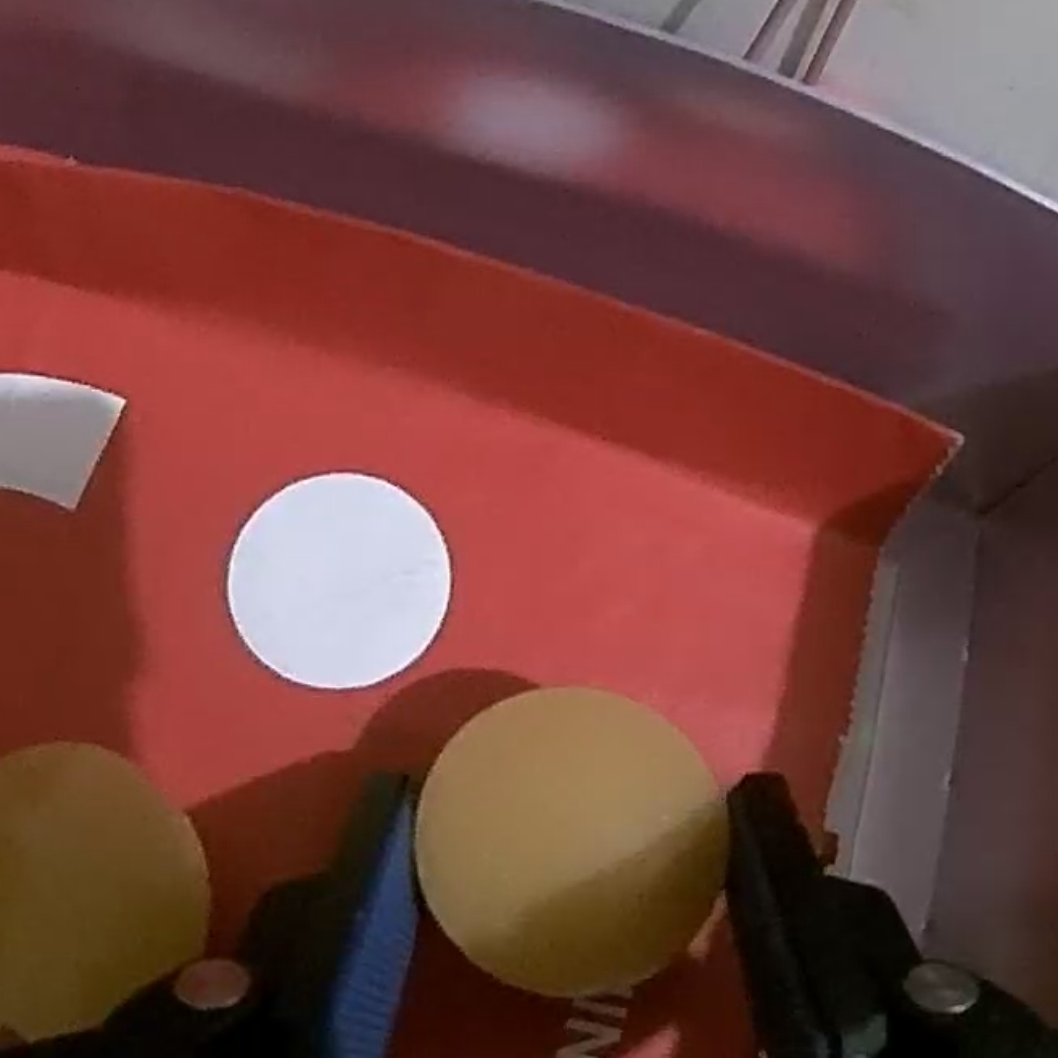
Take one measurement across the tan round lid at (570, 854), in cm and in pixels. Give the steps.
Actual size ≈ 3.6 cm
Opposite edges: (570, 688), (570, 996)
Size in pixels = 996 − 688 = 308 px
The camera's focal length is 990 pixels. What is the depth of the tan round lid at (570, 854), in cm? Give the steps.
Distance from the camera = focal length × actual size / size in pixels = 990 × 3.6 / 308 = 11.6 cm
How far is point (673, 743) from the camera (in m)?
0.115
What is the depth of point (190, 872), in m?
0.106
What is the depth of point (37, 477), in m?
0.136
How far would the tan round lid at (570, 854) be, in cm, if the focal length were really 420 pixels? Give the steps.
Distance from the camera = focal length × actual size / size in pixels = 420 × 3.6 / 308 = 4.9 cm
